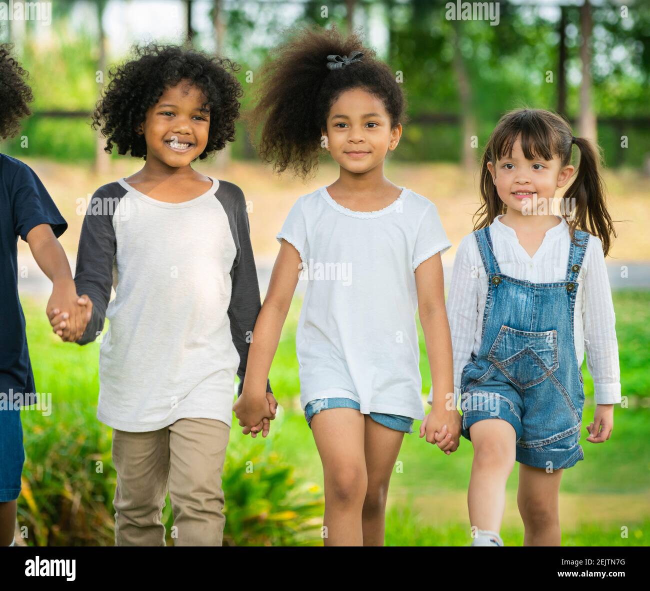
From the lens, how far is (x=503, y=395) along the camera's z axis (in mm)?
2773

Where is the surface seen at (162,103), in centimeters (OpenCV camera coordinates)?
(-53, -62, 285)

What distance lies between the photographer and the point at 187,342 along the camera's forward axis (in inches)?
107

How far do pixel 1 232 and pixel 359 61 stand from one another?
1298 millimetres

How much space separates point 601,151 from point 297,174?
1126 millimetres

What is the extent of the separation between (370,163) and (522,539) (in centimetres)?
224

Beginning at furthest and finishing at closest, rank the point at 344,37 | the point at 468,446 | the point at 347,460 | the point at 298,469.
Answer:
the point at 468,446
the point at 298,469
the point at 344,37
the point at 347,460

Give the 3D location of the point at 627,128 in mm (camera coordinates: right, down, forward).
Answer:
(3064, -1685, 8906)

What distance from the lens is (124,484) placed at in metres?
2.77

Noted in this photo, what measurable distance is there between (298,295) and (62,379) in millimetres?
2597

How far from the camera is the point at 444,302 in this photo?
2799 mm

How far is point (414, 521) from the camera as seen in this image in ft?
14.3

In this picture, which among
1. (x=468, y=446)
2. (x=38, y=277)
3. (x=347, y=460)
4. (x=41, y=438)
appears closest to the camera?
(x=347, y=460)

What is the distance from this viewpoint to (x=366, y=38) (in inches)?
131

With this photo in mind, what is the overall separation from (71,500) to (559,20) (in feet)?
22.3

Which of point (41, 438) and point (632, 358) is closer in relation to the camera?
point (41, 438)

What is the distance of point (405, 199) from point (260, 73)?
805 millimetres

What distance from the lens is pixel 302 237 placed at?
2.88 meters

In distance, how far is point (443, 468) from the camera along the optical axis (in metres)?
5.47

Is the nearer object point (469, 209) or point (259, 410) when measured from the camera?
point (259, 410)

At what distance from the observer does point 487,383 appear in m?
2.81

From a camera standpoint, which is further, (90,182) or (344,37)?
(90,182)

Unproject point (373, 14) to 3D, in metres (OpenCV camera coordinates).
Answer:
(0.47, -2.72, 8.52)
